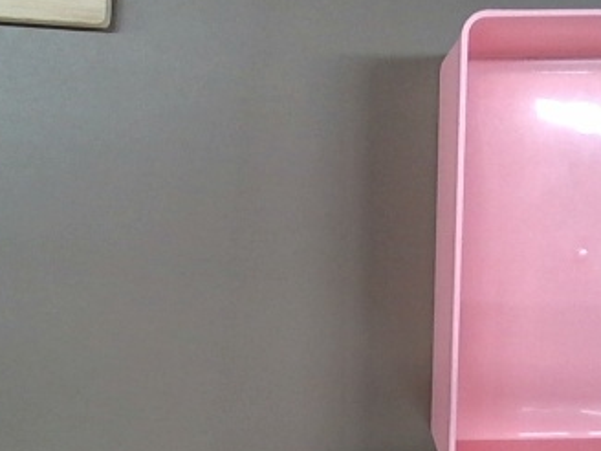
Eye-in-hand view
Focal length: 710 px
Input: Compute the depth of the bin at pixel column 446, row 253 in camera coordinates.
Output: 19.7 inches
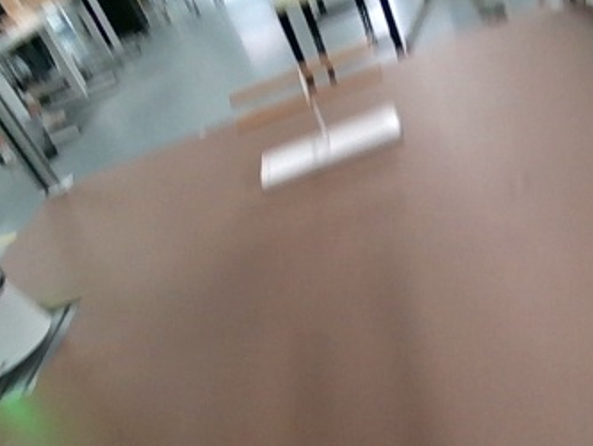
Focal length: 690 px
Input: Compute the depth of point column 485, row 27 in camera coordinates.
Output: 54.9 inches
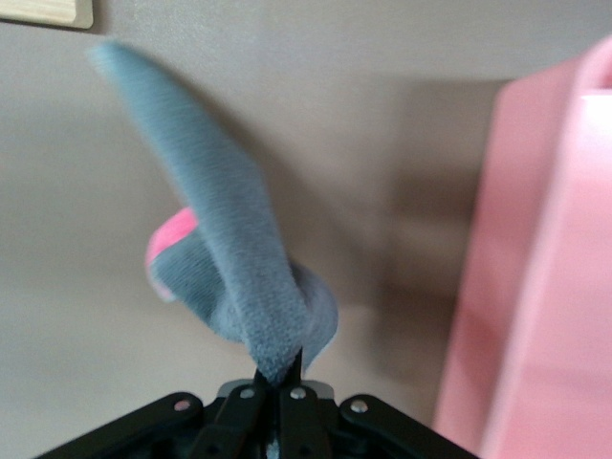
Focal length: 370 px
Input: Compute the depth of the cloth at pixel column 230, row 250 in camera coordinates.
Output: 6.2 inches
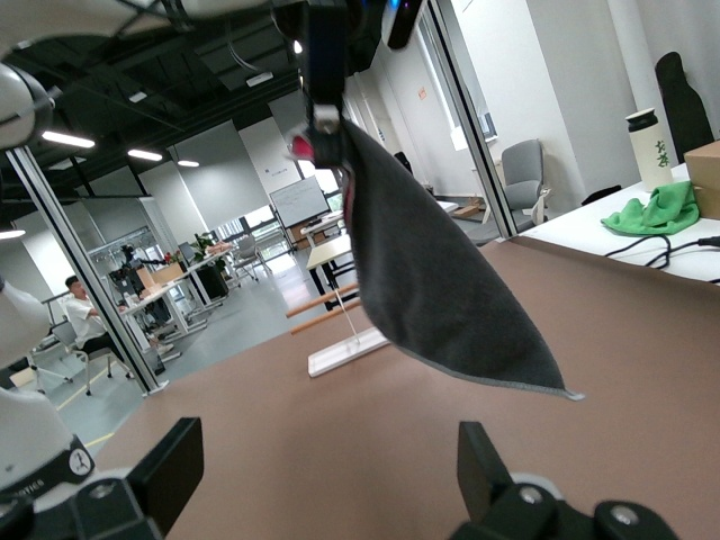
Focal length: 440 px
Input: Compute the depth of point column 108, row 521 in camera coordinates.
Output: 3.7 inches
